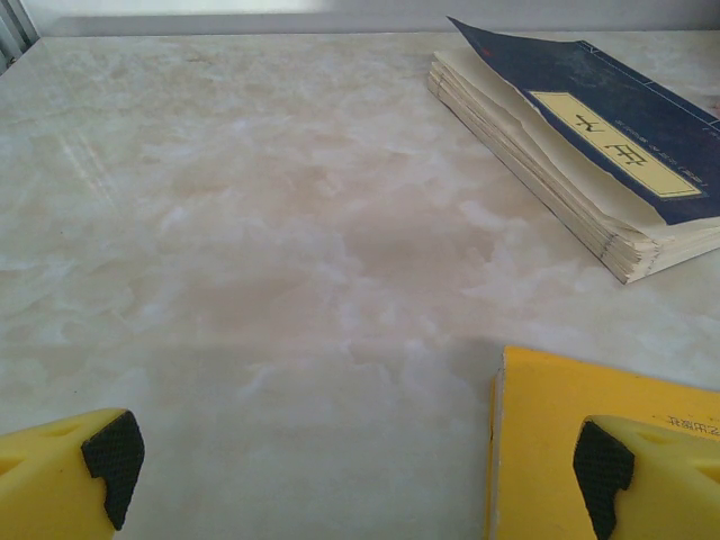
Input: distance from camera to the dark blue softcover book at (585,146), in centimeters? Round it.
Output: Roughly 20 centimeters from the viewpoint.
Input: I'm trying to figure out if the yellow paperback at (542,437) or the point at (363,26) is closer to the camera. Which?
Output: It looks like the yellow paperback at (542,437) is nearer.
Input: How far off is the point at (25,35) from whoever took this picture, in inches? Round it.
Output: 16 inches, roughly.
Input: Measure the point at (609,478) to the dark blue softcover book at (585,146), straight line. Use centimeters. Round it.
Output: roughly 17 centimeters
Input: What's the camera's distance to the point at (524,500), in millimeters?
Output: The depth is 124 millimeters.
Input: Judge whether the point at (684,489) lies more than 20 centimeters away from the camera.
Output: no
